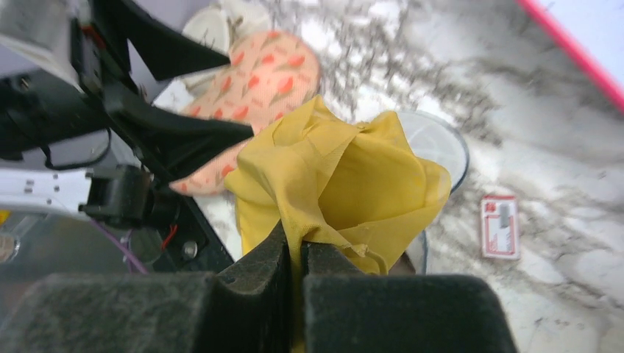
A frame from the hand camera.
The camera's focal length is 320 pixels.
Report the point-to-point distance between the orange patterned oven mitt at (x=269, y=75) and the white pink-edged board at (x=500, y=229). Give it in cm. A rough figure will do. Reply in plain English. Straight-line distance, the orange patterned oven mitt at (x=269, y=75) to the white pink-edged board at (x=500, y=229): 38 cm.
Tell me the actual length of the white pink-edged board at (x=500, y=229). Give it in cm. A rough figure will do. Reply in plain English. The true length of the white pink-edged board at (x=500, y=229), not its pixel size, is 7 cm.
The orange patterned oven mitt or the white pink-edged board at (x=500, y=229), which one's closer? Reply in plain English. Between the white pink-edged board at (x=500, y=229) and the orange patterned oven mitt, the lens is nearest to the white pink-edged board.
